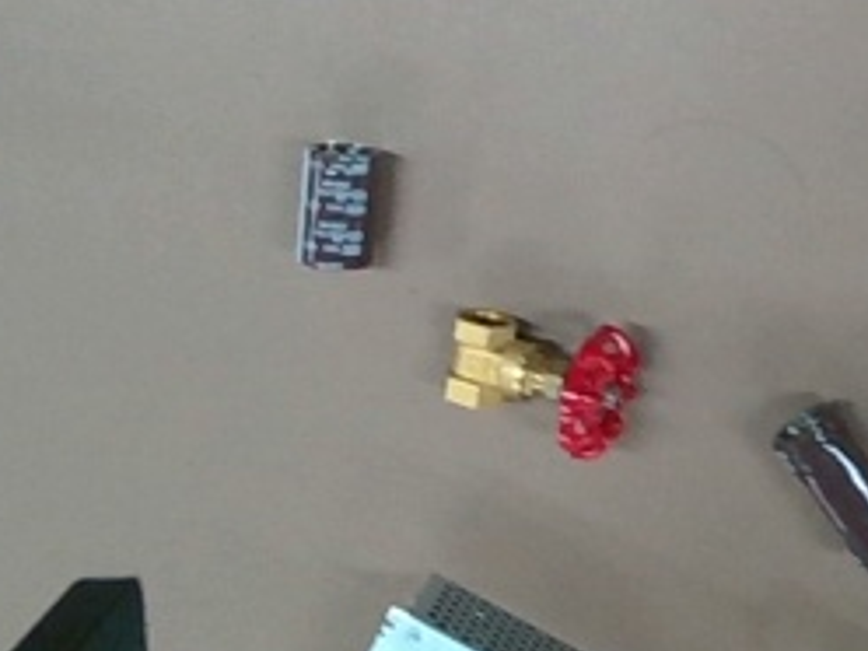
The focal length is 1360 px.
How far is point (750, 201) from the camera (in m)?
0.53
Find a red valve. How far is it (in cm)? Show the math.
Pixel: (600, 390)
Opposite edges: (574, 457), (621, 329)
Span in the image = sqrt((621 - 574)^2 + (457 - 329)^2) = 136 px
Physical span: about 5.1 cm
Distance from the camera = focal length * physical span / span in the image = 1360 * 5.1 / 136 = 51.0 cm
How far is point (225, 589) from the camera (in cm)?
57.9
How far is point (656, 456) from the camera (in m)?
0.55
